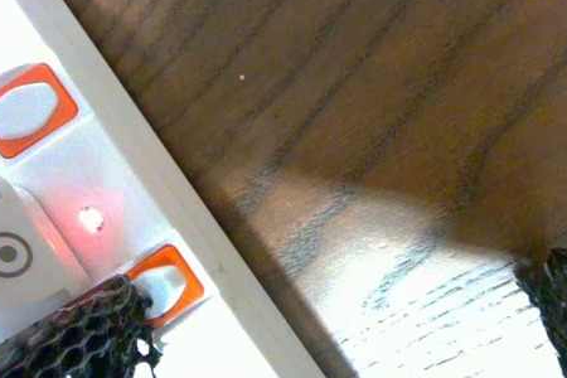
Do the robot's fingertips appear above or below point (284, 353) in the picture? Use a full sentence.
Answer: The robot's fingertips appear above point (284, 353) in the picture.
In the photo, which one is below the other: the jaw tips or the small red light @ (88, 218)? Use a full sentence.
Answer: In the photo, the jaw tips are below the small red light @ (88, 218).
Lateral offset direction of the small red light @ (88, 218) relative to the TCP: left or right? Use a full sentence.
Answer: Relative to the gripper, the small red light @ (88, 218) is on the left.
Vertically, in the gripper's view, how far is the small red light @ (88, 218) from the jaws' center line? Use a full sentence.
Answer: Viewed through the wrist-mounted camera, the small red light @ (88, 218) is displaced vertically from the gripper's boresight by 0.6 inches up.
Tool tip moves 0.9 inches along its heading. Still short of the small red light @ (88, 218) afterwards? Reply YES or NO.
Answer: NO
